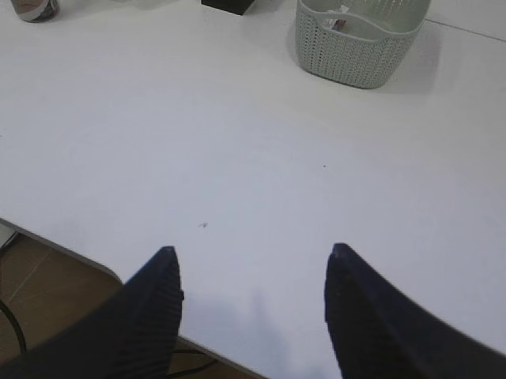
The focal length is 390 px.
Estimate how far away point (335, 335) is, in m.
0.11
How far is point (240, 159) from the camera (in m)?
0.42
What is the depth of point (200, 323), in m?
0.32
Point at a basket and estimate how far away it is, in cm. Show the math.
Location: (353, 43)
Opposite edges: (296, 44), (411, 44)
Apparent size = 411 - 296 = 115 px
Physical size ≈ 13.7 cm
Depth = focal length * physical size / apparent size = 390 * 13.7 / 115 = 46.5 cm
